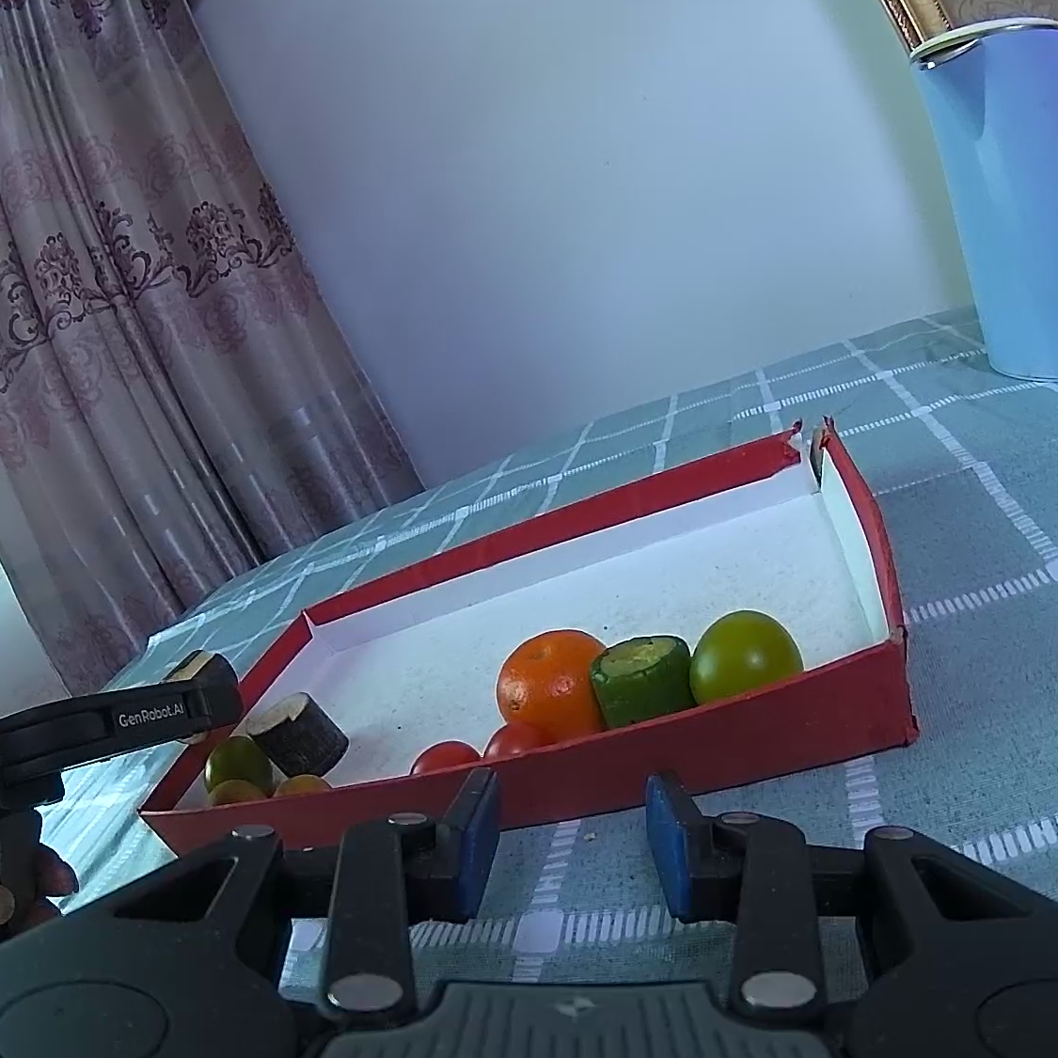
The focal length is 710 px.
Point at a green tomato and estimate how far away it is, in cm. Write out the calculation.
Location: (747, 656)
Opposite edges: (690, 667), (792, 638)
Size in the image = √((792 − 690)² + (667 − 638)²) = 106 px
Real size ≈ 3.1 cm
Depth = focal length × real size / size in the image = 710 × 3.1 / 106 = 20.8 cm
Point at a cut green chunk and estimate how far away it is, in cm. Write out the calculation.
Location: (643, 680)
Opposite edges: (594, 692), (691, 664)
Size in the image = √((691 − 594)² + (692 − 664)²) = 101 px
Real size ≈ 3.1 cm
Depth = focal length × real size / size in the image = 710 × 3.1 / 101 = 21.8 cm
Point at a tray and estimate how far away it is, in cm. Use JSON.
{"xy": [883, 546], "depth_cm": 20.4}
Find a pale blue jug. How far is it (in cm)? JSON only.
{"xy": [1052, 198], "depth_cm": 28.1}
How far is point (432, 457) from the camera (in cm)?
147.5
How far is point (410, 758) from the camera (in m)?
0.28
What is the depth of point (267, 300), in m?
1.23
